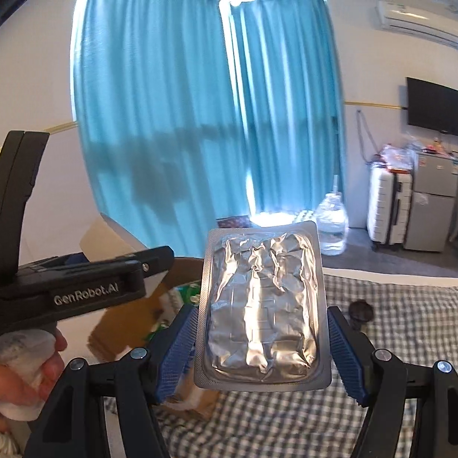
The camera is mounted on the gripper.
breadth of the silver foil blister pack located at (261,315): 6 centimeters
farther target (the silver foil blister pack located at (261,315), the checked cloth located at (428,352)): the checked cloth
